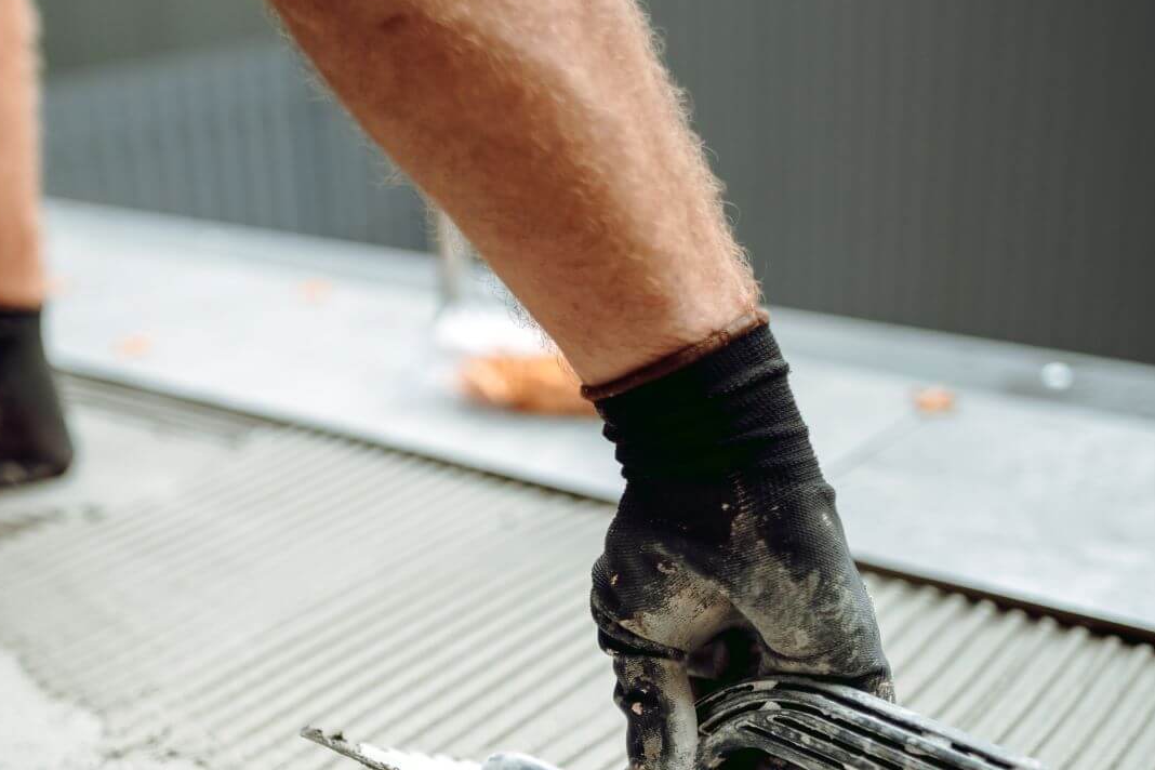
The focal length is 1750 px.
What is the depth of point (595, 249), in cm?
54.9
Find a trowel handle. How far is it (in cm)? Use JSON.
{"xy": [881, 754], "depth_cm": 58.0}
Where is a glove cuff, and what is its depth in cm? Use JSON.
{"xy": [713, 416], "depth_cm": 57.3}
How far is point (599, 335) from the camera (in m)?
0.567
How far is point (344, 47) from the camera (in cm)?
53.5
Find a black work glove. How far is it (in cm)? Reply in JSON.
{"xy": [724, 576], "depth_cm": 59.3}
